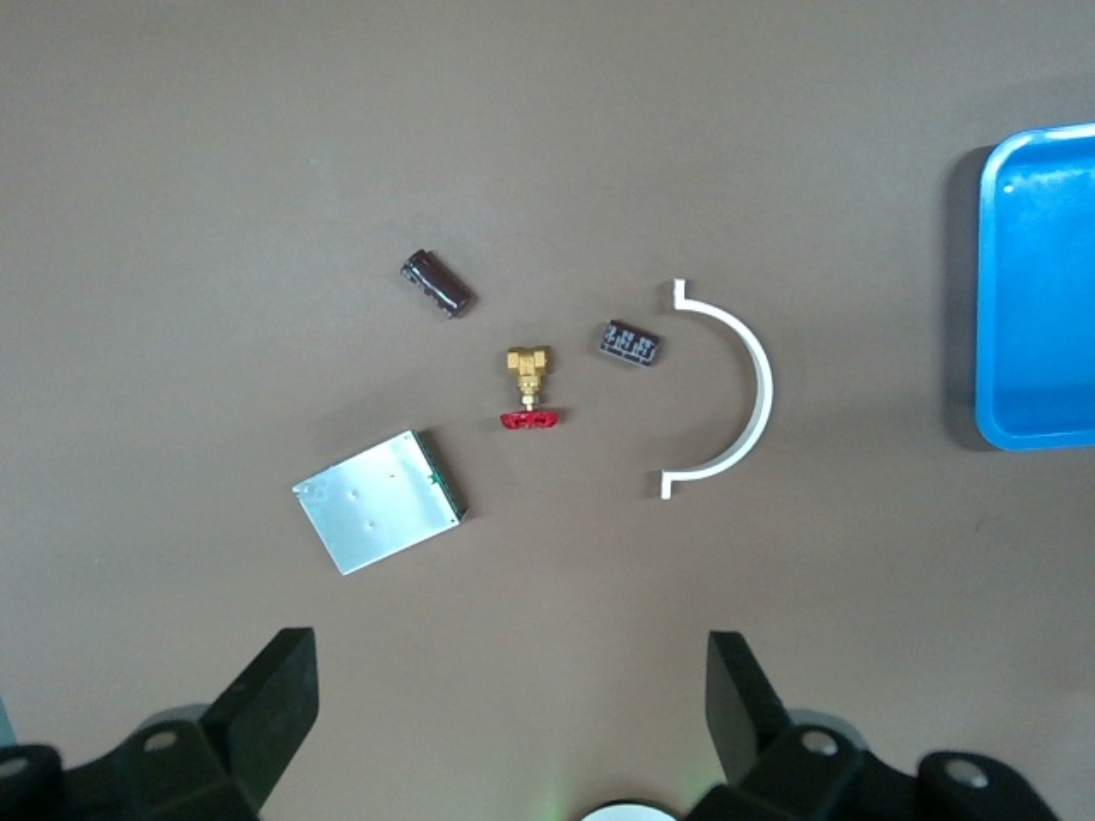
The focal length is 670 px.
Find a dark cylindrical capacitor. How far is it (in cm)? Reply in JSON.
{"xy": [423, 269], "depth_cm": 58.2}
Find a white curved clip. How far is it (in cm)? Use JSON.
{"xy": [681, 303], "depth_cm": 57.4}
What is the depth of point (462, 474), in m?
0.644
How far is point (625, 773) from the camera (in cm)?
69.7
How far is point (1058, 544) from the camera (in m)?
0.619
